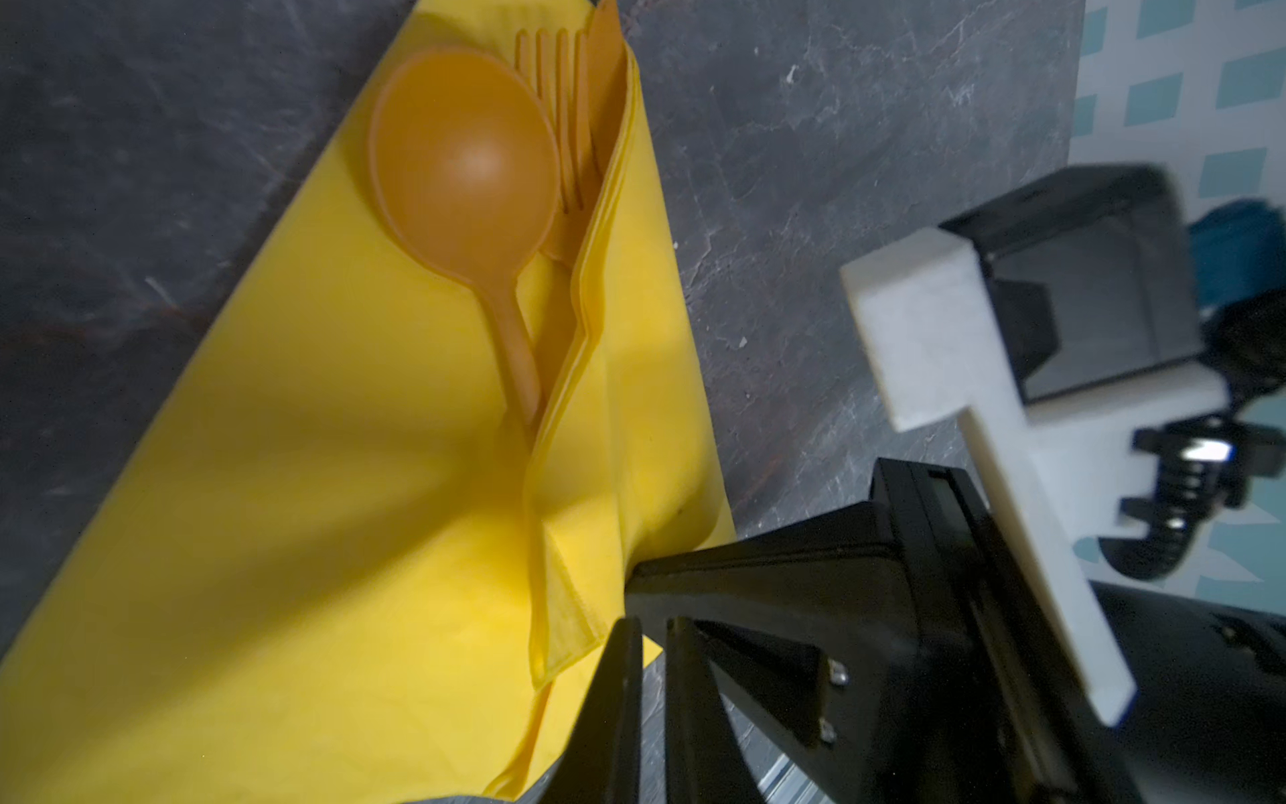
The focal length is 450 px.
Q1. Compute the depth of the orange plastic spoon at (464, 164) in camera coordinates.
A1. 9.6 cm

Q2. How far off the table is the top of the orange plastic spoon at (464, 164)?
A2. 1.5 cm

